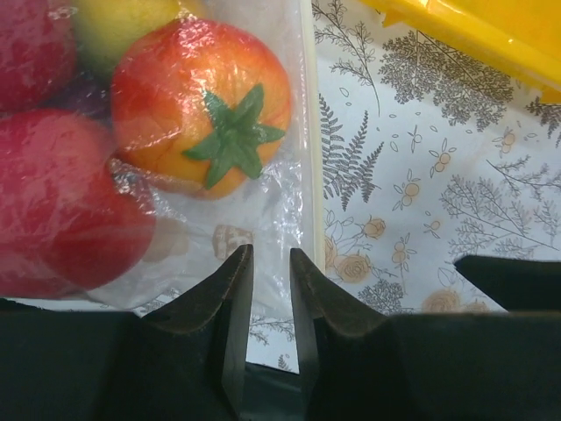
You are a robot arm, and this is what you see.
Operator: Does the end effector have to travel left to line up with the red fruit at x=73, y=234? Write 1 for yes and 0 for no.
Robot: 1
